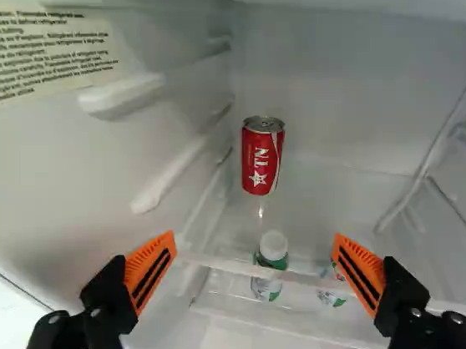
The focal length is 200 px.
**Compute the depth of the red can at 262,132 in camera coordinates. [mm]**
Estimated at 242 mm.

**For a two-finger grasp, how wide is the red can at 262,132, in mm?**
It measures about 52 mm.

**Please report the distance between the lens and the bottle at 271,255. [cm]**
Its depth is about 27.6 cm.

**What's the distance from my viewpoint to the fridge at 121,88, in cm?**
The fridge at 121,88 sits about 13.0 cm away.

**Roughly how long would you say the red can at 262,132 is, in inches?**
Probably 4.3 in.

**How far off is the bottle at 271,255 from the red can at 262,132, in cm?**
Roughly 16.4 cm.

